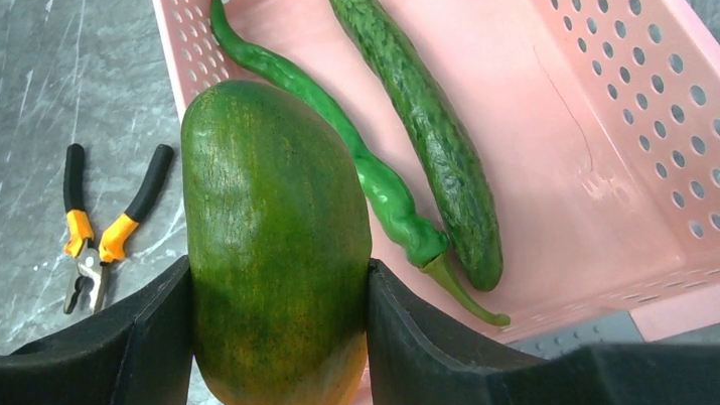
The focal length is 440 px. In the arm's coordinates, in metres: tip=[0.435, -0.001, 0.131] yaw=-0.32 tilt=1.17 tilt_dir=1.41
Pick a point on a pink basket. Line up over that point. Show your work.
Pink basket: pixel (591, 194)
Spot straight below the gripper: (284, 267)
Offset right in the image ~ 0.123 m
Offset up in the image ~ 0.048 m
Image right, in the arm's axes = (cos(yaw), sin(yaw)) = (cos(-0.32), sin(-0.32)) = (0.949, -0.315)
Image up, in the arm's axes = (-sin(yaw), cos(yaw)) = (0.315, 0.949)
Move = offset right * image right + offset up * image up = 0.123 * (0.949, -0.315) + 0.048 * (0.315, 0.949) = (0.132, 0.007) m
Target = tip + move = (0.435, -0.001) + (0.132, 0.007) = (0.567, 0.006) m
Distance to move = sqrt(0.132**2 + 0.007**2) = 0.132 m
Lined up before moving (within 0.02 m)? 0.132 >= 0.02, so no
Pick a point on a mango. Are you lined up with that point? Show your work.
Mango: pixel (274, 255)
Spot straight below the gripper: (284, 267)
Offset right in the image ~ 0.011 m, ignoring height (the point only appears left of the landing spot because of the viewpoint)
Offset up in the image ~ -0.003 m
Image right, in the arm's axes = (cos(yaw), sin(yaw)) = (cos(-0.32), sin(-0.32)) = (0.949, -0.315)
Image up, in the arm's axes = (-sin(yaw), cos(yaw)) = (0.315, 0.949)
Move = offset right * image right + offset up * image up = 0.011 * (0.949, -0.315) + (-0.003) * (0.315, 0.949) = (0.009, -0.006) m
Target = tip + move = (0.435, -0.001) + (0.009, -0.006) = (0.444, -0.007) m
Distance to move = sqrt(0.009**2 + (-0.006)**2) = 0.011 m
Lined up (within 0.02 m)? 0.011 < 0.02, so yes
